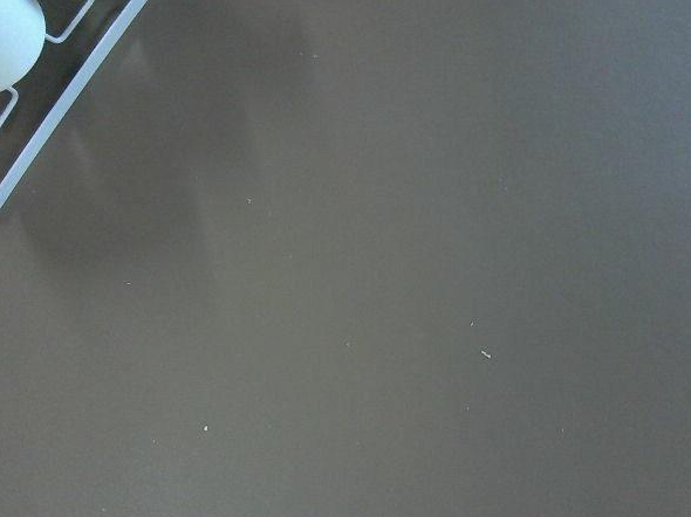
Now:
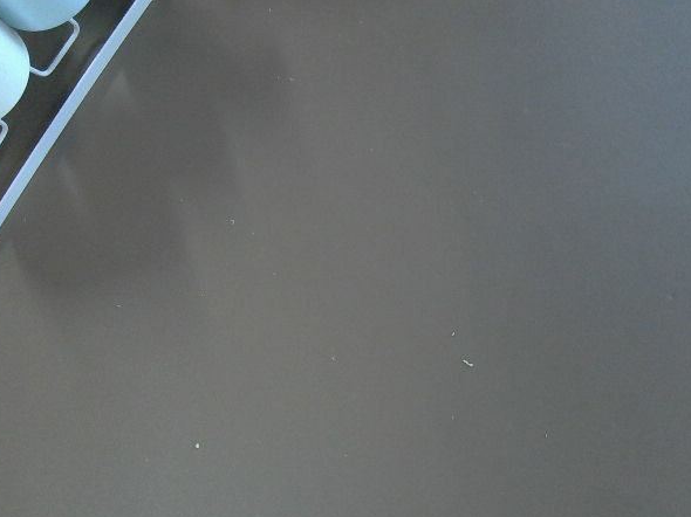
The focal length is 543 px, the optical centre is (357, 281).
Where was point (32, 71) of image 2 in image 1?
[46, 38]
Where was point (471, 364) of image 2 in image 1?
[489, 355]
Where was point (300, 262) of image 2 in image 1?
[317, 245]
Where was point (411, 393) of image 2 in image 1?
[426, 383]
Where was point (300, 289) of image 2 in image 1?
[316, 273]
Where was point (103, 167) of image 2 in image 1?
[116, 140]
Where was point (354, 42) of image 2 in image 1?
[380, 18]
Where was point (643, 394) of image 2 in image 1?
[661, 392]
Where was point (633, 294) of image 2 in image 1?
[656, 289]
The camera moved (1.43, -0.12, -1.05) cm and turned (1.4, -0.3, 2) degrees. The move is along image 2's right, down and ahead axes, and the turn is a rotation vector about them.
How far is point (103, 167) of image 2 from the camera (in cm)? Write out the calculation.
In image 1: (116, 140)
Lens distortion: small
Corrected for the turn = (116, 140) rotated by (-1.4, 0.3, -2) degrees = (116, 163)
Disparity in x = 116 - 103 = 13 px
Pixels from centre = 116 - 357 = -241 px
Depth = (focal length * move right - pixels from centre * move ahead) / disparity = (543 * 1.43 - (-241) * (-1.05)) / 13 = (776.49 - 253.05) / 13 = 523.44 / 13 = 40.3 cm
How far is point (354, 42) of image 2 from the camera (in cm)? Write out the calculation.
In image 1: (380, 18)
Lens distortion: small
Corrected for the turn = (380, 18) rotated by (-1.4, 0.3, -2) degrees = (374, 33)
Disparity in x = 374 - 354 = 20 px
Pixels from centre = 374 - 357 = 17 px
Depth = (focal length * move right - pixels from centre * move ahead) / disparity = (543 * 1.43 - 17 * (-1.05)) / 20 = (776.49 - (-17.85)) / 20 = 794.34 / 20 = 39.7 cm
